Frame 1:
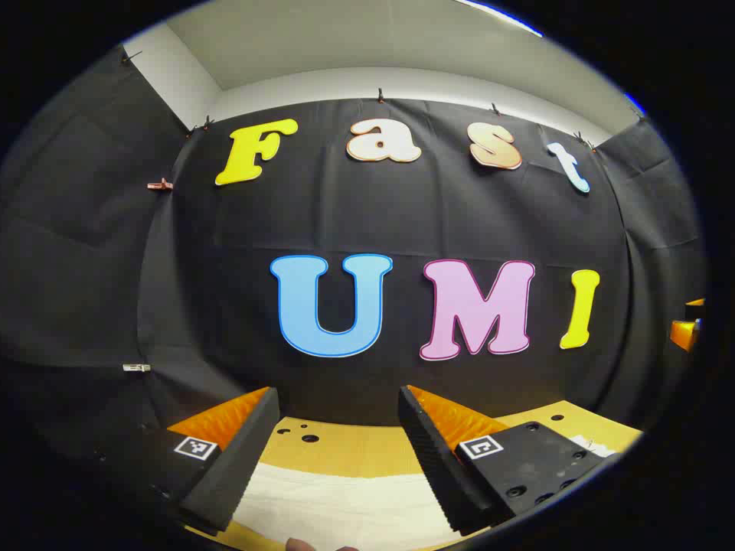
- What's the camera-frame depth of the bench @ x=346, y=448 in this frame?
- That's 566 mm.
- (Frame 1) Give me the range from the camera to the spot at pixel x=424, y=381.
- It's roughly 623 mm from the lens.
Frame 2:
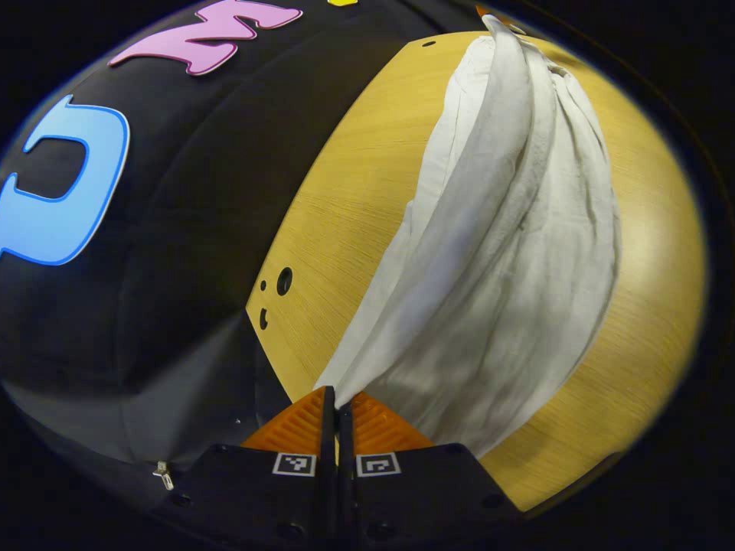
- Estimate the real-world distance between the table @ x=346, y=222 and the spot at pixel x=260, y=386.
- It comes to 468 mm.
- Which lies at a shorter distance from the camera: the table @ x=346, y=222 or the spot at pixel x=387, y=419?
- Looks like the spot at pixel x=387, y=419.
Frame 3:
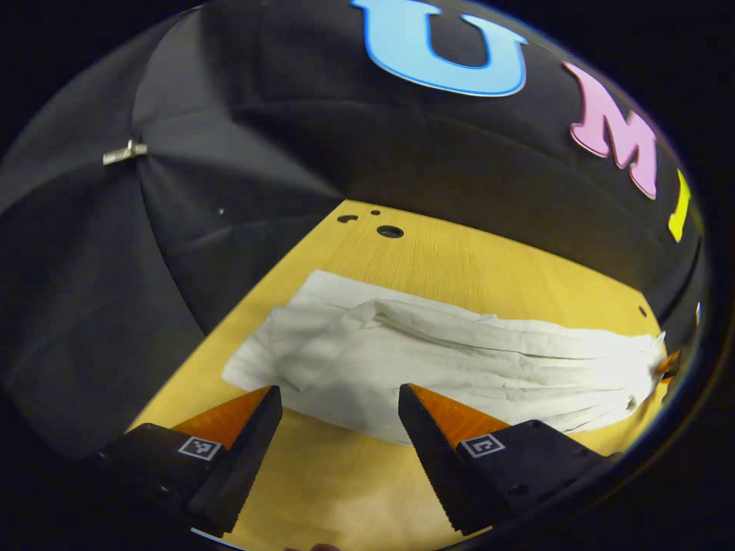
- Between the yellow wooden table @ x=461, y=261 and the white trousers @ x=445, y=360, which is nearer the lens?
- It looks like the white trousers is nearer.
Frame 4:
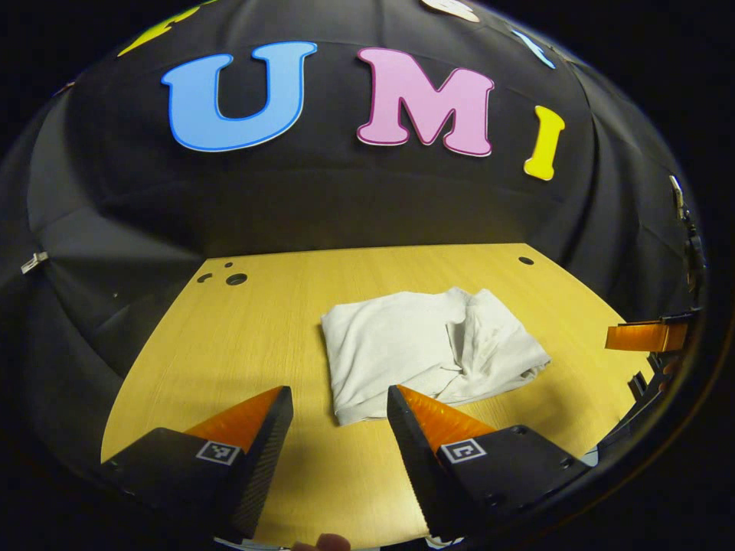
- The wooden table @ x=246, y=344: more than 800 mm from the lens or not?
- nope
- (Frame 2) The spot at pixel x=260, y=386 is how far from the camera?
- It's about 486 mm away.
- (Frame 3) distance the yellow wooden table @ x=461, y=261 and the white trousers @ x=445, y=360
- Just about 251 mm.
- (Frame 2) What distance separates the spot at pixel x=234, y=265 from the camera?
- It's roughly 444 mm from the lens.
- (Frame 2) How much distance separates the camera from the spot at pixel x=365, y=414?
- Its depth is about 97 mm.
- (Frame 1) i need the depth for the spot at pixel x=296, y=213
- Roughly 625 mm from the viewpoint.
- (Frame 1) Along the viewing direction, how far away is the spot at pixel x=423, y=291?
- Around 624 mm.
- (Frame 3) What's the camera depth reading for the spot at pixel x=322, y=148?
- Around 459 mm.
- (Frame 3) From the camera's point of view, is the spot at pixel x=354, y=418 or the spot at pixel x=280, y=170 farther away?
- The spot at pixel x=280, y=170 sits farther back.
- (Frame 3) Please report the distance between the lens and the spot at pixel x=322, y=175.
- Its depth is about 529 mm.
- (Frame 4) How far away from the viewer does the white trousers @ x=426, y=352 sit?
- Looks like 317 mm.
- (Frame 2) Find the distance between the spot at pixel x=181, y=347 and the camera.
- Close to 388 mm.
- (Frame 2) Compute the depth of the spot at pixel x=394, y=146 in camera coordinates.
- About 314 mm.
